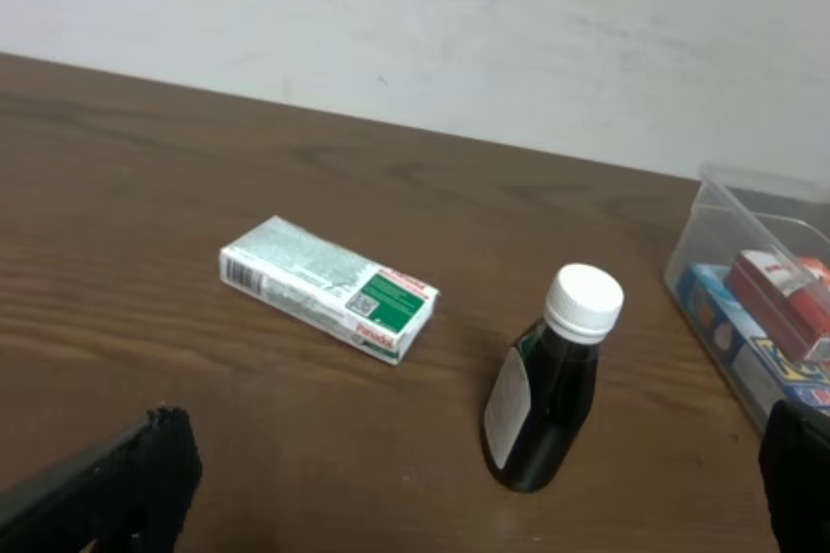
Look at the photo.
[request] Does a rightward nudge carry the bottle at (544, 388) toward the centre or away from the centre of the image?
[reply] Away from the centre
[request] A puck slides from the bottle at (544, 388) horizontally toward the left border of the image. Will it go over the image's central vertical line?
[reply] Yes
